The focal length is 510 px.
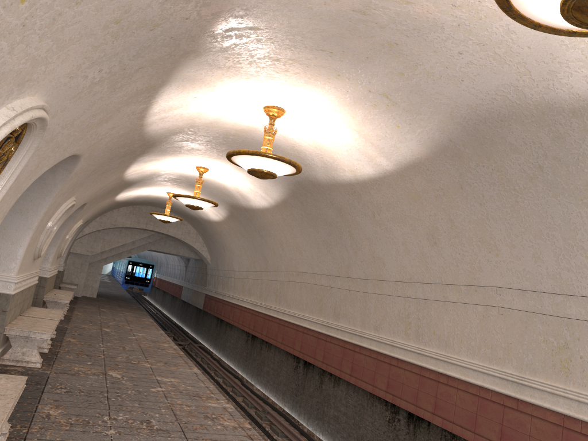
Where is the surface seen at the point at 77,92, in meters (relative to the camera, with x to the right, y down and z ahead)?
(-1.65, -0.97, 3.88)

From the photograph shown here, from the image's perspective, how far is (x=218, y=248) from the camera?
18905mm

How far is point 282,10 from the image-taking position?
4.05m

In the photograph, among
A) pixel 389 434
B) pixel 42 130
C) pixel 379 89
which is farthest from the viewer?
pixel 389 434

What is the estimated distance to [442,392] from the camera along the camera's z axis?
6817 mm

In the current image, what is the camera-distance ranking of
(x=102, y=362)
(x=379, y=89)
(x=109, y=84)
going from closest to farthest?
(x=109, y=84) → (x=379, y=89) → (x=102, y=362)

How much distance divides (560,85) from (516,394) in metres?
3.43

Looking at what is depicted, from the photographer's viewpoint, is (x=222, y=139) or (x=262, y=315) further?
(x=262, y=315)

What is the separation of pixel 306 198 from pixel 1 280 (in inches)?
206

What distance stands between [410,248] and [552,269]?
2451mm

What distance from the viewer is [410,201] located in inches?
277

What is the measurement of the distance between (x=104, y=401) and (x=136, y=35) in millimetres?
4496

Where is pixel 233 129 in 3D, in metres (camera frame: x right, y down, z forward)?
(-0.93, -1.42, 7.93)

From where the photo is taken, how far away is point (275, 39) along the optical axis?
4631 mm

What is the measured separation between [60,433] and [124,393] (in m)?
1.89

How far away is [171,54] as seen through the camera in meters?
4.37

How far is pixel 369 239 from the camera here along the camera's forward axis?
8.53 m

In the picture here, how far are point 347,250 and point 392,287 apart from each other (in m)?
1.45

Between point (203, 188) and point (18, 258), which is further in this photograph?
point (203, 188)

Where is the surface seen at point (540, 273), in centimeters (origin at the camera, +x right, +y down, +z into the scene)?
(263, 57, 544)

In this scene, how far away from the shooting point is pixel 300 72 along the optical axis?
546cm

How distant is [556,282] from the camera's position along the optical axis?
527cm

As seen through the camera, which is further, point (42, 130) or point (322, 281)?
point (322, 281)
